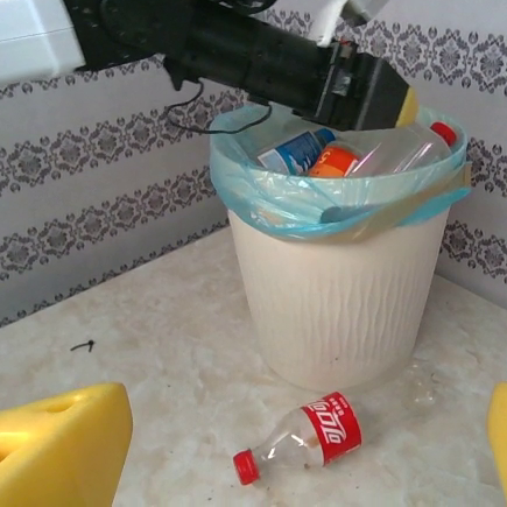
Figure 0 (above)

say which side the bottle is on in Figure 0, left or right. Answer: Right.
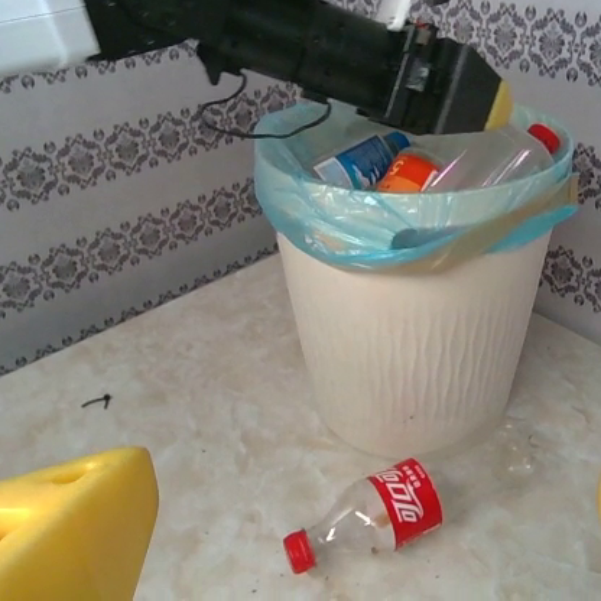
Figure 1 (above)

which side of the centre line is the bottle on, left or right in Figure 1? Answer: Right.
